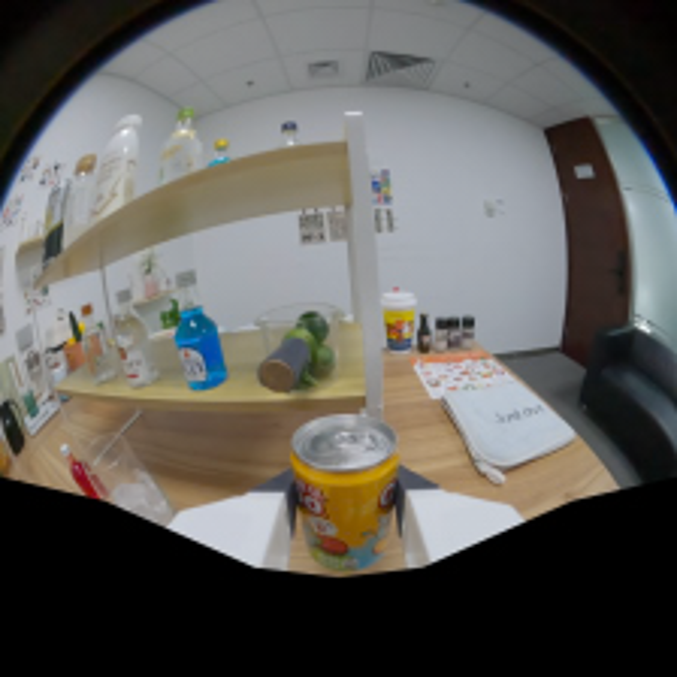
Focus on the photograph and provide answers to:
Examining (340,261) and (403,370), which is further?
(340,261)

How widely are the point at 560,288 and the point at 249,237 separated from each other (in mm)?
2956

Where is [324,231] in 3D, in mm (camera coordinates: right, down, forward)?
(-102, -806, 1833)

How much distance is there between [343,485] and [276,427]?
342 millimetres

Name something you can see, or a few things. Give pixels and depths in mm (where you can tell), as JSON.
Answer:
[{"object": "white bag", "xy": [500, 415], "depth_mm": 333}, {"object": "clear plastic cup", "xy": [122, 469]}, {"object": "sofa", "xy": [633, 385]}, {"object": "yellow-orange drink can", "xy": [346, 491], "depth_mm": 87}, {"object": "blue bottle", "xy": [197, 349], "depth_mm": 188}, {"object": "white pole", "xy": [361, 264], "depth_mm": 147}]

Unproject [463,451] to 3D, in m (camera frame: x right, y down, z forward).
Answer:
(0.169, 0.151, 0.306)

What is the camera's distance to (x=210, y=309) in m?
2.021

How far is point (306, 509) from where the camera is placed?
98 millimetres

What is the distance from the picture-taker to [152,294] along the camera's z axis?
4.171 ft

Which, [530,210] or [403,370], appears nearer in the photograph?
[403,370]

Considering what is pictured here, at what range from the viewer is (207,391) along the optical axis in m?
0.198

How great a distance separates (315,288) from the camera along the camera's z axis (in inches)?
77.76

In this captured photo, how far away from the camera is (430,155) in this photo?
63.27 inches

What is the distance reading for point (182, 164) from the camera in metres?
0.143

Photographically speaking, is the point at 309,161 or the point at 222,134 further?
the point at 222,134

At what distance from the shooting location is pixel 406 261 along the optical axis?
74.79 inches

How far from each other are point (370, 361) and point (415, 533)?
0.368 feet

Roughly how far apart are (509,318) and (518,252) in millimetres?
617
